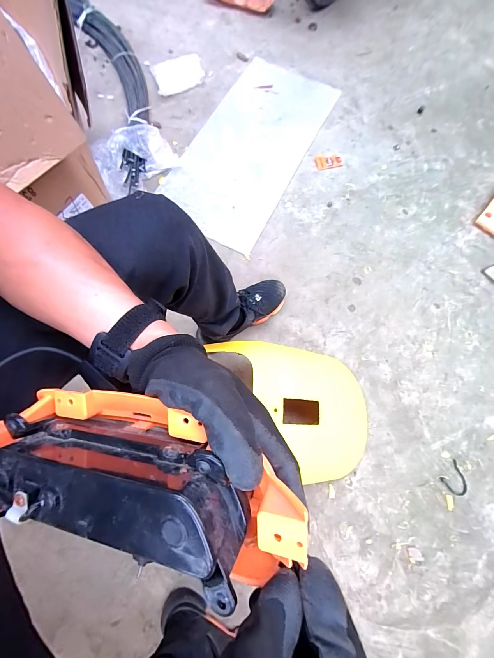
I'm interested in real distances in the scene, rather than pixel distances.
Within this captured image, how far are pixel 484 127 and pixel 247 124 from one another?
867 millimetres

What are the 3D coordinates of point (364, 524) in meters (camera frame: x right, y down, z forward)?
(0.272, 0.453, 0.646)

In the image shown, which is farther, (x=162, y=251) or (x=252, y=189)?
(x=252, y=189)

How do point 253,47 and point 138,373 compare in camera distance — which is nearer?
point 138,373

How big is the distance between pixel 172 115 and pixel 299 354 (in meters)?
0.97

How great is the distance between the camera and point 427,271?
849 millimetres

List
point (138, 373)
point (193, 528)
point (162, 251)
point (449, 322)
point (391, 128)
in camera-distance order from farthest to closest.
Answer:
point (391, 128)
point (449, 322)
point (162, 251)
point (138, 373)
point (193, 528)

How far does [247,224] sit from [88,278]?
753mm

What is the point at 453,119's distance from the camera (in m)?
1.01

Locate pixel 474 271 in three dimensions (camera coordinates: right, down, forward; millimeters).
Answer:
(695, -176, 853)

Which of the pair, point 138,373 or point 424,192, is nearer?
point 138,373

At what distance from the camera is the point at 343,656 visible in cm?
12.3

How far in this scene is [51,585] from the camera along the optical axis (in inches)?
23.08

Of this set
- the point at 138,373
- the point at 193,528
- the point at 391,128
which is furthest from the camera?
the point at 391,128

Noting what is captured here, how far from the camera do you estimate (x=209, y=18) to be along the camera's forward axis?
1.12 metres

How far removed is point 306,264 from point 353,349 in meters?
0.28

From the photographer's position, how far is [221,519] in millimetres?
155

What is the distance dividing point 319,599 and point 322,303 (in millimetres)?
724

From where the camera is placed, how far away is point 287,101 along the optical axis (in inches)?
39.99

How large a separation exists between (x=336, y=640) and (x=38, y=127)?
76.7 cm

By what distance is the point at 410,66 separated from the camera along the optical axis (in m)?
1.10

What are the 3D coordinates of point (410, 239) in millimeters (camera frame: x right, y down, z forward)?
(516, -284, 883)

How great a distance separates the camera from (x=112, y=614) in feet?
1.91
